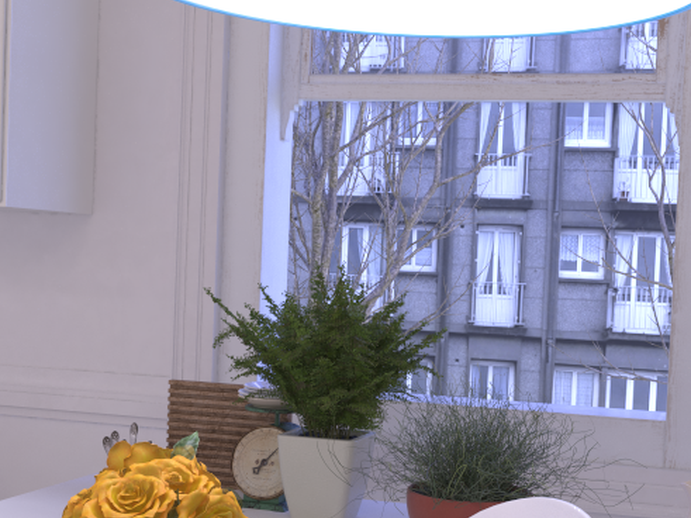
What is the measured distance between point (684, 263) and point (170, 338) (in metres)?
1.29

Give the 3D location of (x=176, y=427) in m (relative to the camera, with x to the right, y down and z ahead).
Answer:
(-0.39, 0.39, 2.86)

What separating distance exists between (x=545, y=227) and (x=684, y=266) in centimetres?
343

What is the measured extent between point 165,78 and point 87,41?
219mm

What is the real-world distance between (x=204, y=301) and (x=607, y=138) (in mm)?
3475

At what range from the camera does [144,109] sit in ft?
10.6

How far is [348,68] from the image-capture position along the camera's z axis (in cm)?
322

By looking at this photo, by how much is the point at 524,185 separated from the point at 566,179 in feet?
0.71

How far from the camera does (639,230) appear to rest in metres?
6.09

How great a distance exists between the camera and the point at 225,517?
1.06 metres

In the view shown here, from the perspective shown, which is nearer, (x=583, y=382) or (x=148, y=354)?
(x=148, y=354)

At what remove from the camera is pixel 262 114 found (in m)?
3.17

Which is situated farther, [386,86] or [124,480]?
[386,86]

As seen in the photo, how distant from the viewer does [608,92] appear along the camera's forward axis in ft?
9.79

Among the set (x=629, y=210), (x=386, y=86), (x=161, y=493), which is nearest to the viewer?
(x=161, y=493)

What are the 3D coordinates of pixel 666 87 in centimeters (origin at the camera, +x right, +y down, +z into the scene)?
(76, -40, 294)

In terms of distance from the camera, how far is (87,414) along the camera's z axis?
3268 millimetres

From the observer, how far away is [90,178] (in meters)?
3.27

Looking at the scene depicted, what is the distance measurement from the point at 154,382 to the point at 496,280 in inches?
132

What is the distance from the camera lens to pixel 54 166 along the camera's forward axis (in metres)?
3.11

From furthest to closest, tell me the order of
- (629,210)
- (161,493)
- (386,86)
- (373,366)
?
(629,210)
(386,86)
(373,366)
(161,493)

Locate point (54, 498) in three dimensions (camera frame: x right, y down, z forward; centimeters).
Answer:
(-61, 50, 263)

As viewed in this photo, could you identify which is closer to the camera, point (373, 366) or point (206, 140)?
point (373, 366)
